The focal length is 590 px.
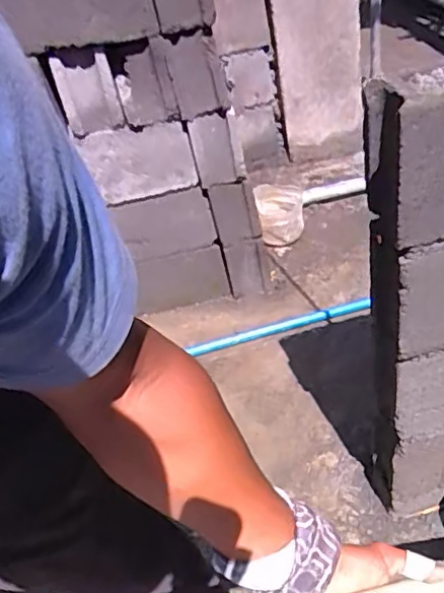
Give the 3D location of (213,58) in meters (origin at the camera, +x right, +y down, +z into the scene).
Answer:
(-0.007, -0.543, 1.467)

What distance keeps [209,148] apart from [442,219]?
3.099 ft

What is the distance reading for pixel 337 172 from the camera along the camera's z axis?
2.466 metres

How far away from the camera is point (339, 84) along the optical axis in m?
2.285

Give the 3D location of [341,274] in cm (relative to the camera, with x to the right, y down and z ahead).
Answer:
(39.2, -6.7, 188.8)

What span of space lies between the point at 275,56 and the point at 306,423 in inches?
57.27

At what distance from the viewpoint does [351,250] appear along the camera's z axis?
192.7 centimetres

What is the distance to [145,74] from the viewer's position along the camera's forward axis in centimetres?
148.6

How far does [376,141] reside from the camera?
0.786 meters

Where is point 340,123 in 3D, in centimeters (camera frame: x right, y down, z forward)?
(47.0, -65.9, 233.0)

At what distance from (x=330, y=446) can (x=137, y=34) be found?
1.031m

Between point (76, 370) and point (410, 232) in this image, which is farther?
point (410, 232)

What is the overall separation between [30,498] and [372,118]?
1.971 feet

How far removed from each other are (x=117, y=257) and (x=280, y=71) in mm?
2126

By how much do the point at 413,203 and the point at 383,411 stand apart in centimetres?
48.8

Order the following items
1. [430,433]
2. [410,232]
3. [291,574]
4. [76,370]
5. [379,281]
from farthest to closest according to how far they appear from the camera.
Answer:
[430,433] → [379,281] → [410,232] → [291,574] → [76,370]

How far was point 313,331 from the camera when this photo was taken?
1680mm

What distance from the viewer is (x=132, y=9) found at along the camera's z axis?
4.601ft

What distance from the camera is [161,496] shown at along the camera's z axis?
0.425m

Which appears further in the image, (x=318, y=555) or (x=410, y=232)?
(x=410, y=232)

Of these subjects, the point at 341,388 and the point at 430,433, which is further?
the point at 341,388

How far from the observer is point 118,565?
0.623m

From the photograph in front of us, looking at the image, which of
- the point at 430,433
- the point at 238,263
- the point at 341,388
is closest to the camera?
the point at 430,433
